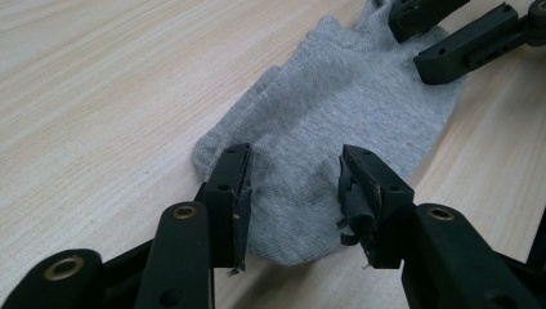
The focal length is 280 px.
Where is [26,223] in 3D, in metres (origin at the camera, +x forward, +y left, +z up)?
(0.098, 0.087, -0.025)

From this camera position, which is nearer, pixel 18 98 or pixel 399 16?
pixel 18 98

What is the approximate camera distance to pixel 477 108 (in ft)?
0.51

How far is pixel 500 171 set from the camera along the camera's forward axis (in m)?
0.14

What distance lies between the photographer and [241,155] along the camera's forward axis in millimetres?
88

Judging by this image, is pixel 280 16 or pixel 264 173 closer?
pixel 264 173

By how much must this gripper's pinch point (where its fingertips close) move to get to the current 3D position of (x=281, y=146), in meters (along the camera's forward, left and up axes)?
(-0.005, 0.007, 0.010)

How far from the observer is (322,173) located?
0.339ft

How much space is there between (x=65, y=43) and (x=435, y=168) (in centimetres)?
19.1

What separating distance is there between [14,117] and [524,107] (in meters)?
0.26

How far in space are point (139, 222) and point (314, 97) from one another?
0.09m

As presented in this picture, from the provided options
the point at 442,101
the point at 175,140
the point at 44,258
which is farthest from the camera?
the point at 442,101

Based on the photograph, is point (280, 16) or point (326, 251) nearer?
point (326, 251)

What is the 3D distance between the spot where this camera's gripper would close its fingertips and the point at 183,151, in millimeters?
49

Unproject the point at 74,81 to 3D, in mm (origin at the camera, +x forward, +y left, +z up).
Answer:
(129, 92, 34)

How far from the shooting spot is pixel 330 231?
94 mm

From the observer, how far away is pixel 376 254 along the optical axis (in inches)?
2.85

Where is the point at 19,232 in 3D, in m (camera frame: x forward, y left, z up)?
(0.096, 0.088, -0.027)

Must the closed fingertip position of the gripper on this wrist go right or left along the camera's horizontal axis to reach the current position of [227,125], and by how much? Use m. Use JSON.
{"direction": "left", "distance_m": 0.028}

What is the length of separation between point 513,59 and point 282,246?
200 mm

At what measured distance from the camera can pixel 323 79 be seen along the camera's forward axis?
4.94 inches

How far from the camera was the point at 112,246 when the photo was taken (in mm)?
98

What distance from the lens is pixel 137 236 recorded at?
0.10 metres

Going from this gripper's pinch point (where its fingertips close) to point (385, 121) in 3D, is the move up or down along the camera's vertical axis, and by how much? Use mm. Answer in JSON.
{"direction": "up", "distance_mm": 21}

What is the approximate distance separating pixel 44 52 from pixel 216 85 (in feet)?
0.28

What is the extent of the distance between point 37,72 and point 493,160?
0.736 feet

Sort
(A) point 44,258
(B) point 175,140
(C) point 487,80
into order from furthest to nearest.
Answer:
(C) point 487,80, (B) point 175,140, (A) point 44,258
